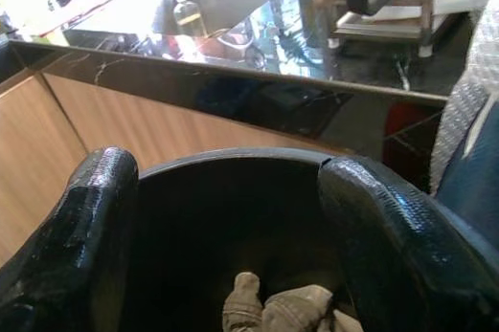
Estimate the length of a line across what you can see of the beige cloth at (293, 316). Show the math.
Real span ~ 10.1 cm
Endpoints: (222, 316), (350, 316)
Span in pixels = 350 - 222 = 128 px
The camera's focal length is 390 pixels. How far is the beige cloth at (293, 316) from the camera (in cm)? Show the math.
Depth = focal length * real span / span in pixels = 390 * 10.1 / 128 = 30.8 cm
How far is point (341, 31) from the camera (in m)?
0.496
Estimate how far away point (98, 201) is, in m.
0.071
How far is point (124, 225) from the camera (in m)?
0.080
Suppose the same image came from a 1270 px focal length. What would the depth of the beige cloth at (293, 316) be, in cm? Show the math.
Depth = focal length * real span / span in pixels = 1270 * 10.1 / 128 = 100.2 cm
